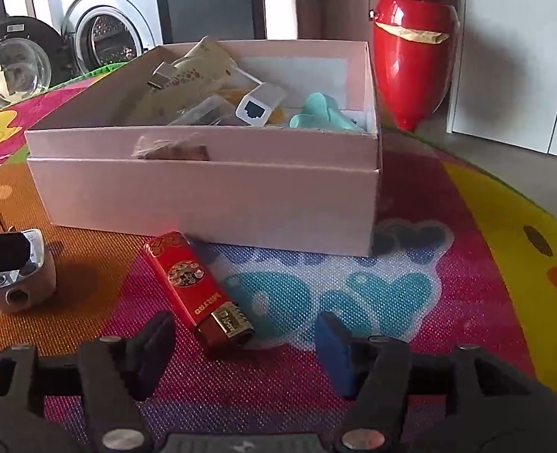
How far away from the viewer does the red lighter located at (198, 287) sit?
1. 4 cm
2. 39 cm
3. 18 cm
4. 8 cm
3. 18 cm
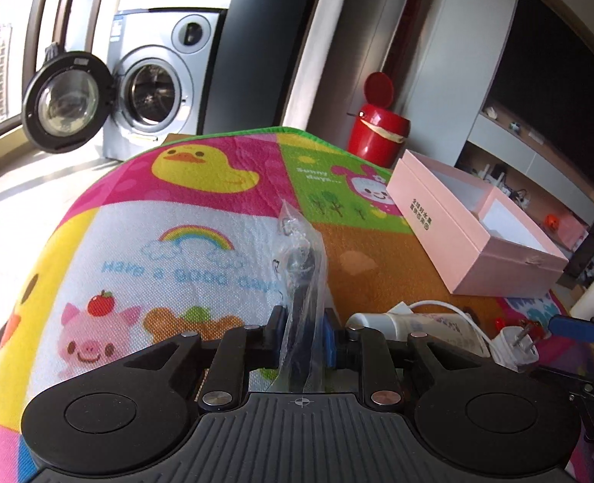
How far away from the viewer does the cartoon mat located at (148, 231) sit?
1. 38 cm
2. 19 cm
2. 19 cm
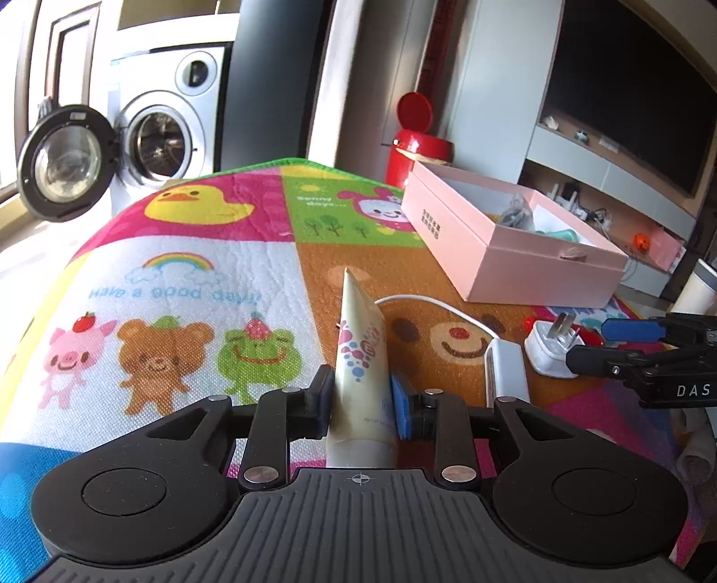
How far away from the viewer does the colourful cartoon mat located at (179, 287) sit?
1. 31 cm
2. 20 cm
2. 20 cm
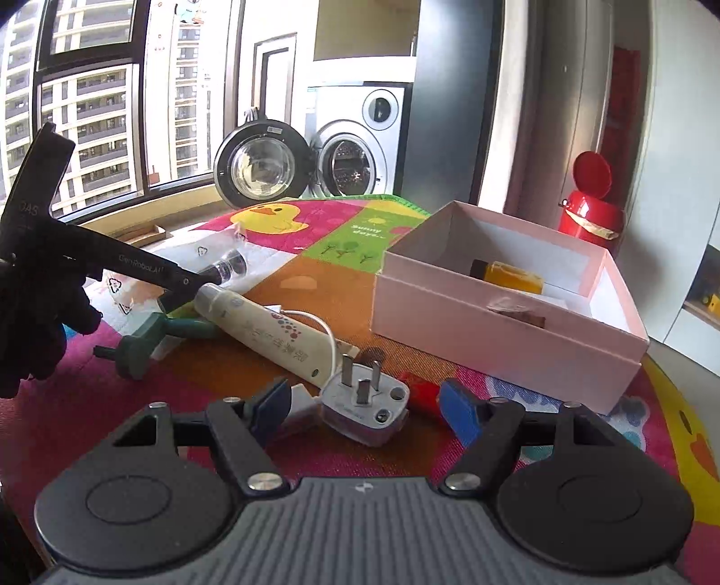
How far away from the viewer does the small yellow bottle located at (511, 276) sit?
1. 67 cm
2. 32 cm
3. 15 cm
2. 32 cm
